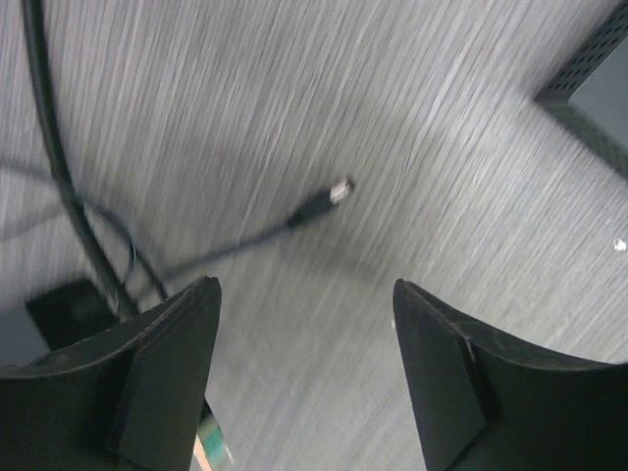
Q1. Tell me the distance from the viewpoint to point (346, 373). [inches]
A1. 7.5 in

Q2. Tell me the distance from the viewpoint to point (45, 195). [inches]
A2. 7.0 in

Q3. Tell me the distance from the viewpoint to point (242, 446). [inches]
A3. 8.5 in

